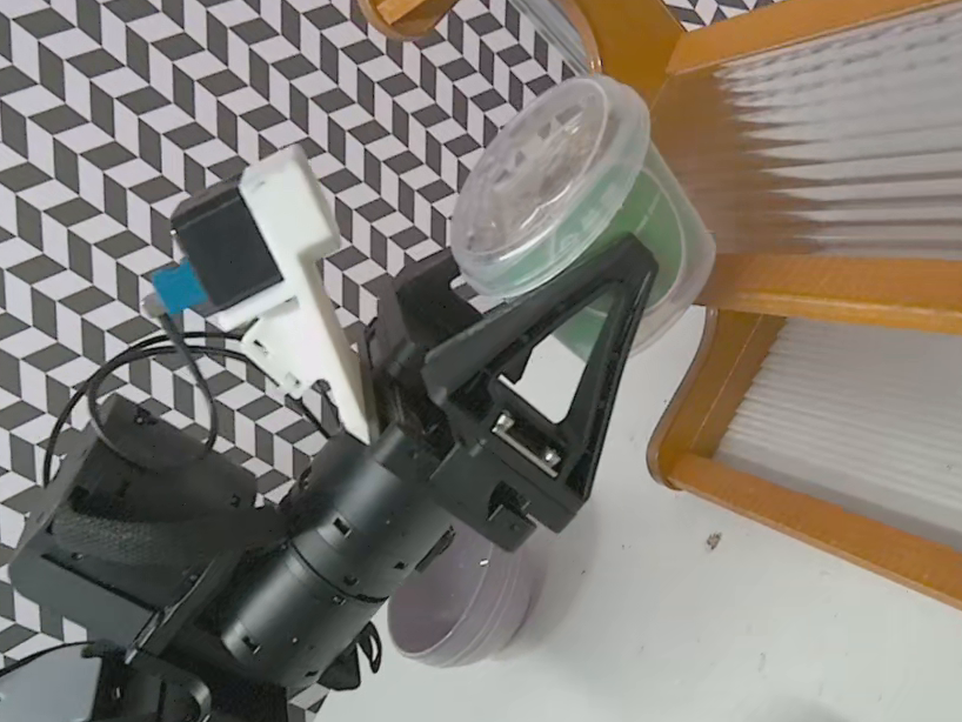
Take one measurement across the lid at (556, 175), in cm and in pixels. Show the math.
Actual span: about 7.9 cm
Edge pixels: (466, 278), (631, 91)
Span in the image = sqrt((631 - 466)^2 + (278 - 91)^2) = 249 px
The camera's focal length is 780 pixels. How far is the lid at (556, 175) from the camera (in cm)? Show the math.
Depth = focal length * actual span / span in the image = 780 * 7.9 / 249 = 24.7 cm
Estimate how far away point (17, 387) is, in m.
0.623
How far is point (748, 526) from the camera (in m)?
0.415
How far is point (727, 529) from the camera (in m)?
0.423
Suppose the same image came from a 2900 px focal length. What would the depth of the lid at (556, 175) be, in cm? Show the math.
Depth = focal length * actual span / span in the image = 2900 * 7.9 / 249 = 92.0 cm
